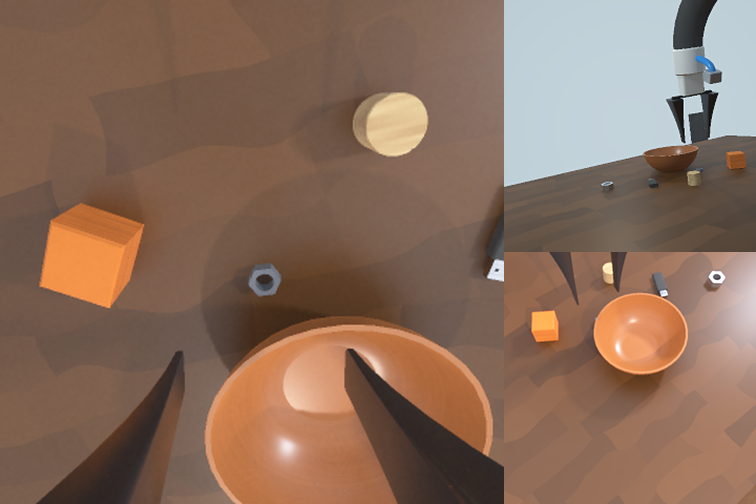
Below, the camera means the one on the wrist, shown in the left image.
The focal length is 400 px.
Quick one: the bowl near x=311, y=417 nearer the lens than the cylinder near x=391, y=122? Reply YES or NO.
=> NO
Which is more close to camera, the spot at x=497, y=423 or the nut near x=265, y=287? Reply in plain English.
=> In the depth comparison of the spot at x=497, y=423 and the nut near x=265, y=287, the closer one is the nut near x=265, y=287.
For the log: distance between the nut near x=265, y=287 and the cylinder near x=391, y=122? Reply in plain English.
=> The actual distance between the nut near x=265, y=287 and the cylinder near x=391, y=122 is close to 4.3 inches.
